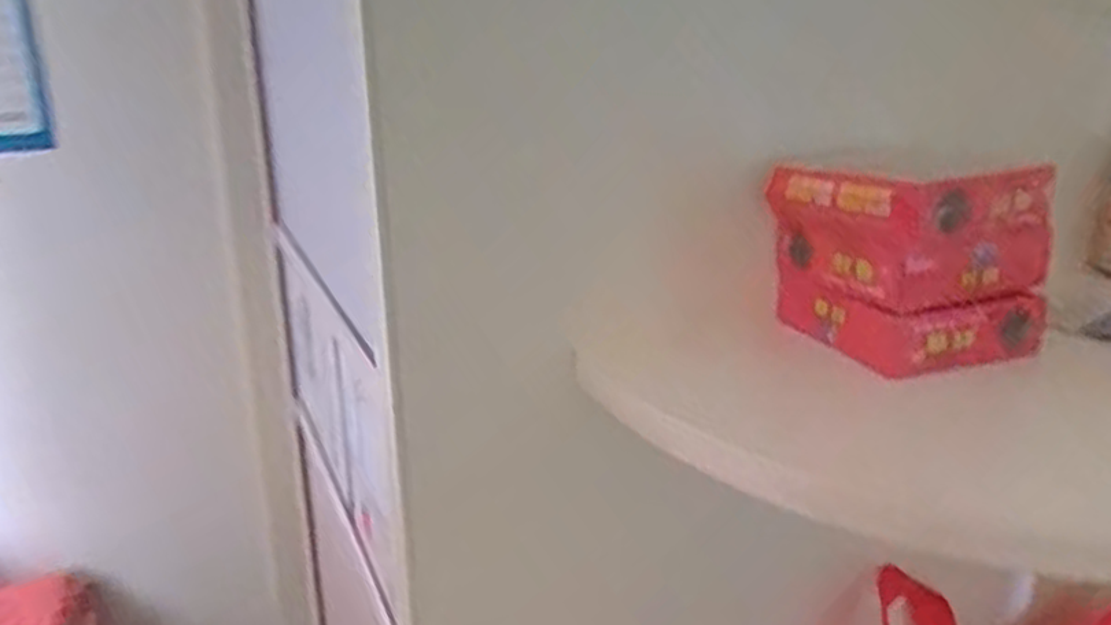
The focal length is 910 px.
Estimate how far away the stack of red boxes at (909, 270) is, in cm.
50.2
